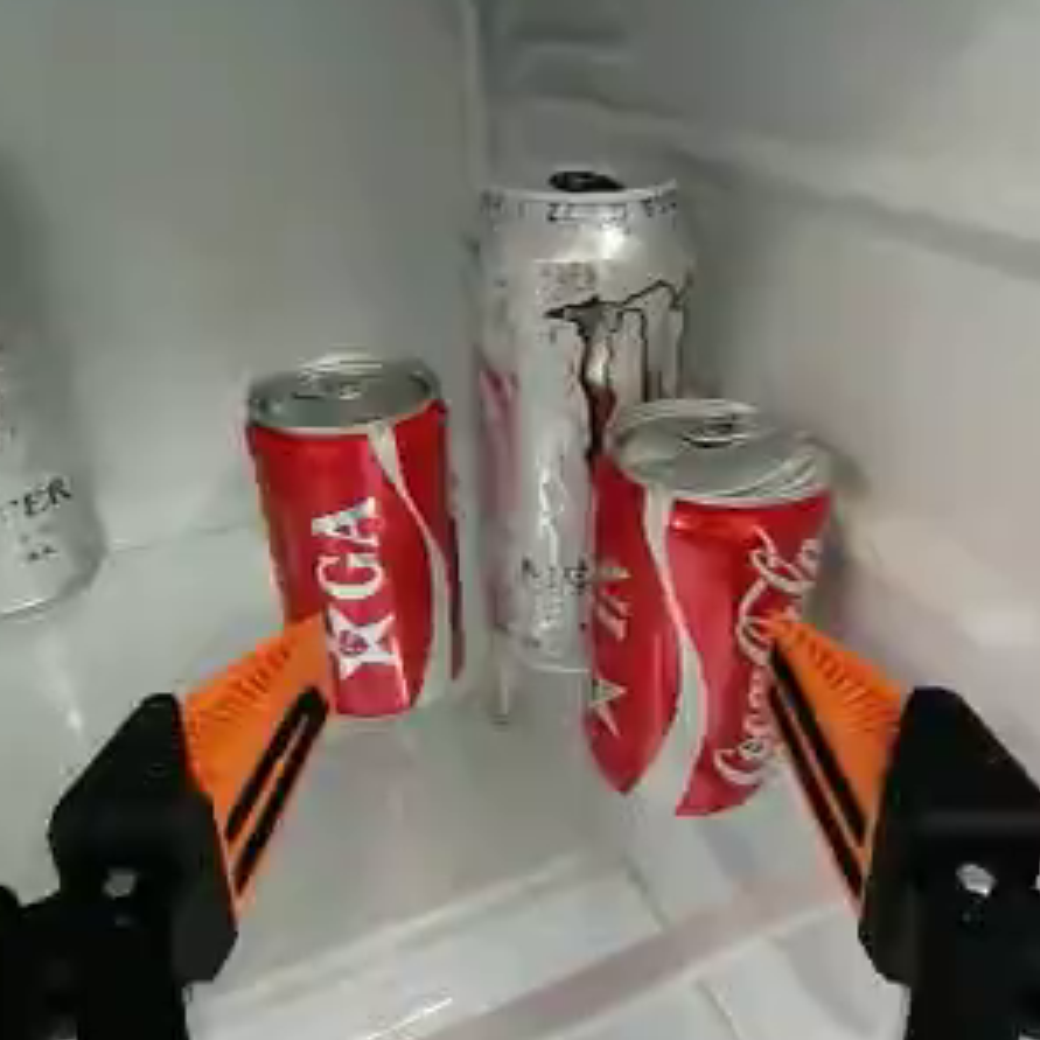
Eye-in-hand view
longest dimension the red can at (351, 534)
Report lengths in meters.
0.111

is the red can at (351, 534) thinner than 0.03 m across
no

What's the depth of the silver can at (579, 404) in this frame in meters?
0.229

